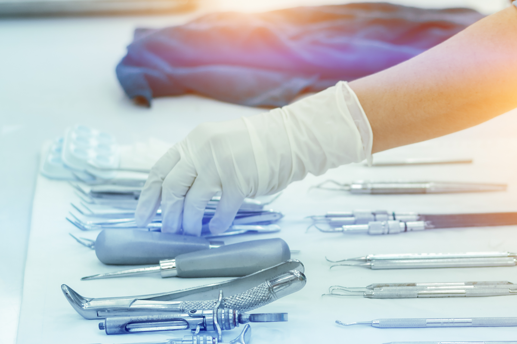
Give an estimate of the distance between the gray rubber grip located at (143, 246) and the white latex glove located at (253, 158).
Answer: It comes to 4.1 inches.
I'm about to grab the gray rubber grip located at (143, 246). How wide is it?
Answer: Somewhere near 1.0 inches.
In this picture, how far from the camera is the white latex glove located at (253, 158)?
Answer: 24.8 inches.
